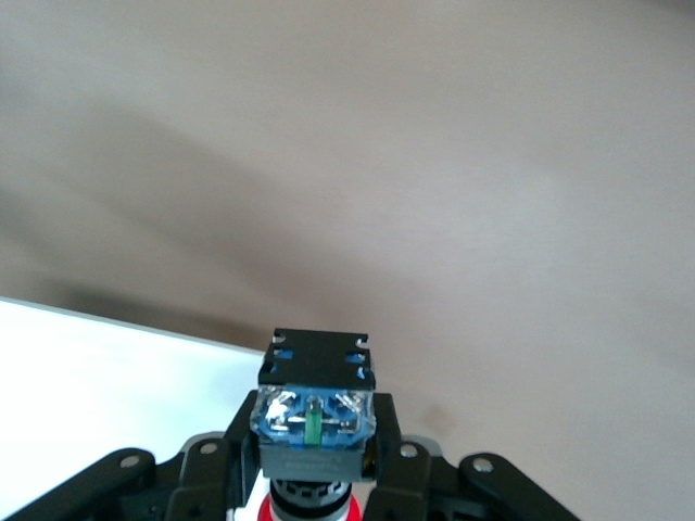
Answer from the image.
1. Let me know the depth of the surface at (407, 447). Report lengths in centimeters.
approximately 11.7 cm
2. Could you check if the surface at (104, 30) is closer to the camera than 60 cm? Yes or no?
yes
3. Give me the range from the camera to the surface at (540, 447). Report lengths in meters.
approximately 0.392 m
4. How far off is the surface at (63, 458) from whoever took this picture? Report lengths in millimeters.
approximately 303 mm
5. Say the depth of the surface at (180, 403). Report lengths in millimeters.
approximately 291 mm
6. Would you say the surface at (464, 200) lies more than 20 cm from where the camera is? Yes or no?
yes
